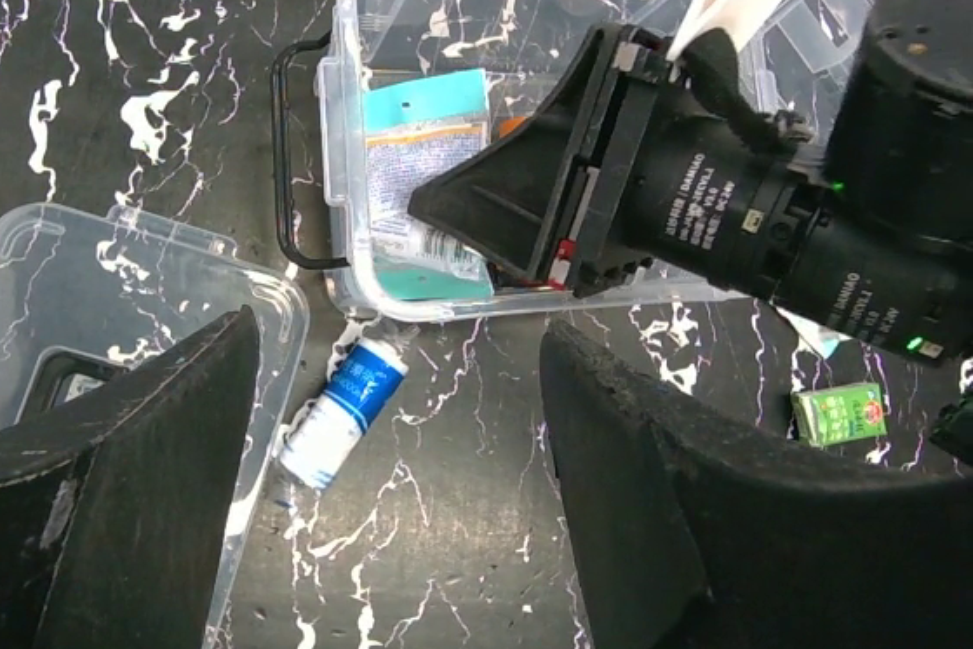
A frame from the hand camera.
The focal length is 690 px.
<question>Tell me how far into the scene the green box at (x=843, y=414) sits, measured from the camera.
1: 44.5cm
2: 72.3cm</question>
<answer>1</answer>
<question>How far are you from the teal-edged packet at (x=448, y=94)? Measure from the fingertips.
1: 12.1cm
2: 6.8cm
3: 38.7cm
4: 21.6cm</question>
<answer>4</answer>
<question>so is the green box left of the tool tip or what
1: Yes
2: No</question>
<answer>2</answer>
